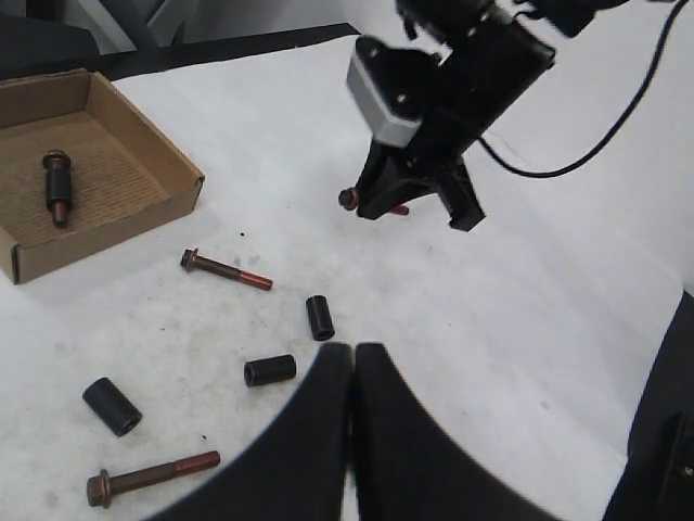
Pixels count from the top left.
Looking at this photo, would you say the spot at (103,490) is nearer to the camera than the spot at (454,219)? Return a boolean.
True
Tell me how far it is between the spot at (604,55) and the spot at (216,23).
73.1 cm.
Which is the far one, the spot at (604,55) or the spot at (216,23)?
The spot at (216,23).
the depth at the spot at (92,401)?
32.3 cm.
